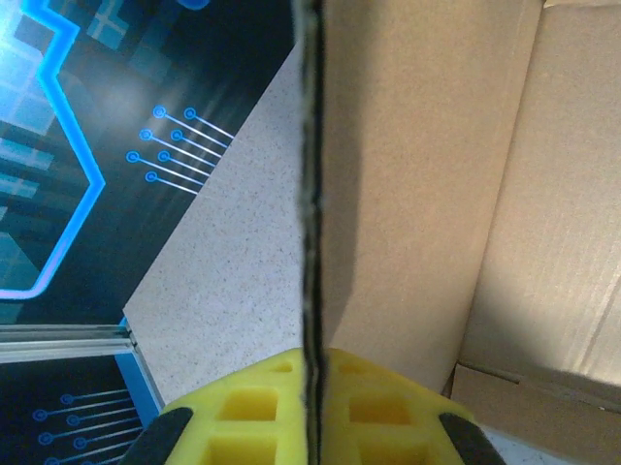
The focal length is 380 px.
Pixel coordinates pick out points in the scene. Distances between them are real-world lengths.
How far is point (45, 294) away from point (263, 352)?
0.356m

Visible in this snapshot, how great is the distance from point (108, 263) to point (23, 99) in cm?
27.6

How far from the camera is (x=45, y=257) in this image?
53.1cm

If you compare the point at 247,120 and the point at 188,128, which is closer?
the point at 188,128

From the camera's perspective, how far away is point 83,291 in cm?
60.7

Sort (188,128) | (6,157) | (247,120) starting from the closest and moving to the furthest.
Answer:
1. (6,157)
2. (188,128)
3. (247,120)

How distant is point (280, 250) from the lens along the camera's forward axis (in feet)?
1.647

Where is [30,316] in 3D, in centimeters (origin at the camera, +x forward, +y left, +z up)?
(57.4, 43.0, -13.0)

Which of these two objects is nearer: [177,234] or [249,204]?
[249,204]

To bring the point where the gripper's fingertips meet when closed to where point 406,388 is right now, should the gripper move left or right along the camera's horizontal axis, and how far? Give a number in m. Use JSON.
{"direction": "right", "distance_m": 0.016}

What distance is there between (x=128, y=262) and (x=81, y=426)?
0.248 m

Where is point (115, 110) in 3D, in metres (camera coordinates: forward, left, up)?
(0.471, 0.245, 0.153)

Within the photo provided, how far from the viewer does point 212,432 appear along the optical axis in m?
0.058

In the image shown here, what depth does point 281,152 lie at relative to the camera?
21.07 inches

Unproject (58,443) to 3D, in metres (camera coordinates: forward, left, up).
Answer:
(0.502, 0.338, -0.284)

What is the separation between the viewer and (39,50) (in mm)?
392

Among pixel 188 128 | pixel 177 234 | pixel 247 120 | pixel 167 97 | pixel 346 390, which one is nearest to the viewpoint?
pixel 346 390

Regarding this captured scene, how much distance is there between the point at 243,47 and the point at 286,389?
1.773 ft

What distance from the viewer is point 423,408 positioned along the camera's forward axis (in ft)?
0.209

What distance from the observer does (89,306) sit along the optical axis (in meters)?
0.632

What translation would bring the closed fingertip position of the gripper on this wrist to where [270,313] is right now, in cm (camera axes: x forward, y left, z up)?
(39.8, 5.4, -7.2)

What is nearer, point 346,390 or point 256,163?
point 346,390

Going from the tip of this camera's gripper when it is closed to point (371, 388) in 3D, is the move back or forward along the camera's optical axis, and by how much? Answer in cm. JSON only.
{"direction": "back", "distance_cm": 2.3}

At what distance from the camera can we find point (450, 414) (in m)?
0.062

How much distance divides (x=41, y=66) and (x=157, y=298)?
1.210 feet

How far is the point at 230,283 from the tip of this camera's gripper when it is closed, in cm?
46.5

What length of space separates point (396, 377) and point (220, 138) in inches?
22.16
